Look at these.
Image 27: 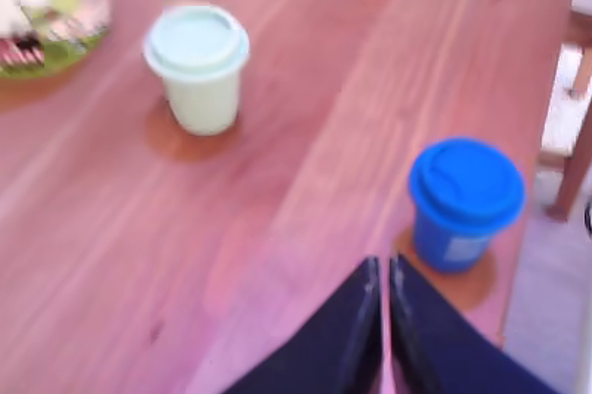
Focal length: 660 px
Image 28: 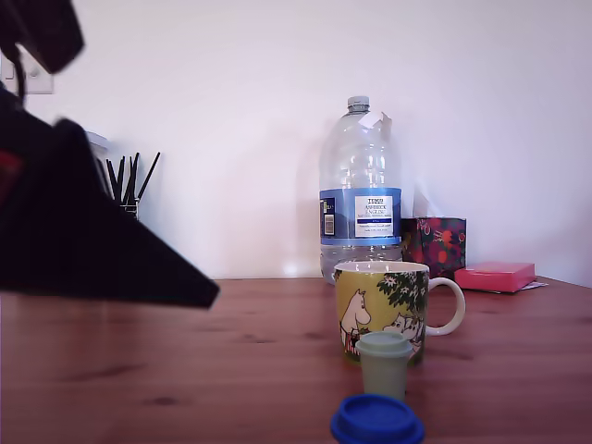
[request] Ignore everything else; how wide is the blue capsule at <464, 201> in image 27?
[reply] ~3.4 cm
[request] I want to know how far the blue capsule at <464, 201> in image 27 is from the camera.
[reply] ~20.2 cm
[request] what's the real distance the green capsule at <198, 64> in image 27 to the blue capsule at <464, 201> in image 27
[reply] ~10.2 cm
